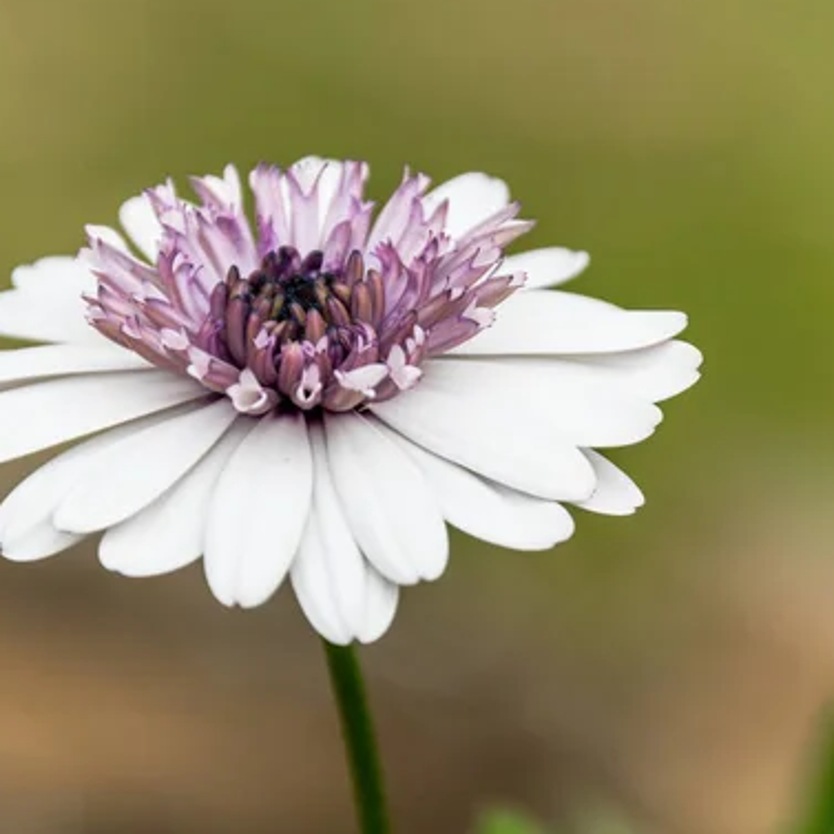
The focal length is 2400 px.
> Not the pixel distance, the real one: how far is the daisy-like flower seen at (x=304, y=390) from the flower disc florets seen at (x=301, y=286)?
They're about 1.2 centimeters apart.
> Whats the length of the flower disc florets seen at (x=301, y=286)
About 3.3 centimeters.
